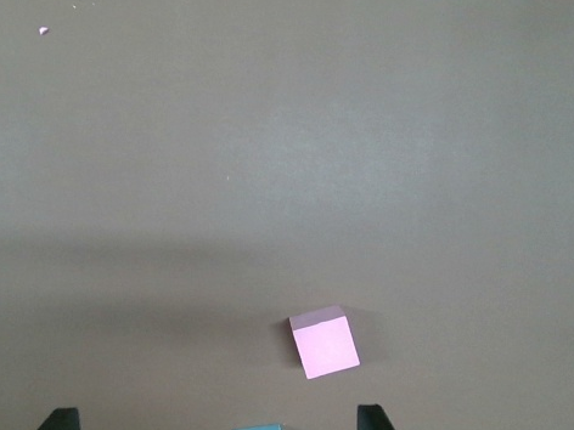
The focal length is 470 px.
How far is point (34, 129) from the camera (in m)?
0.561
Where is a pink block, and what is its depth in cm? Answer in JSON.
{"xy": [322, 331], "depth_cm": 52.2}
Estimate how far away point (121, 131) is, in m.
0.560
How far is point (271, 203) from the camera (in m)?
0.565
